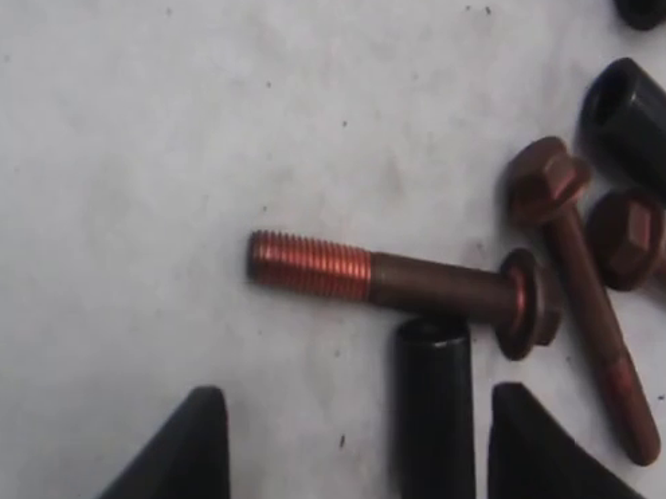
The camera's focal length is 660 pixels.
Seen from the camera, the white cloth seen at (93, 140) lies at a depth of 11.5cm.
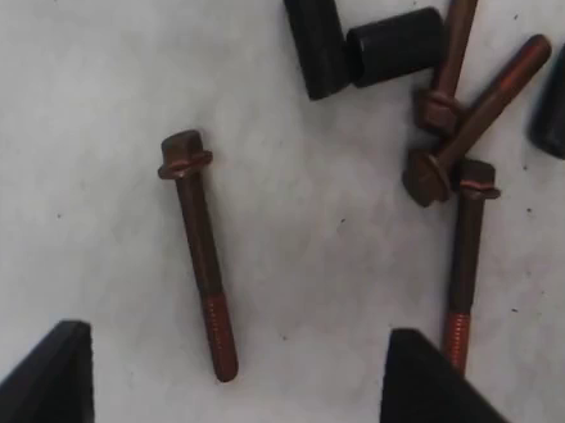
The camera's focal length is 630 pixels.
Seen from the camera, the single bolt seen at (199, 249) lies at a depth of 19.7cm.
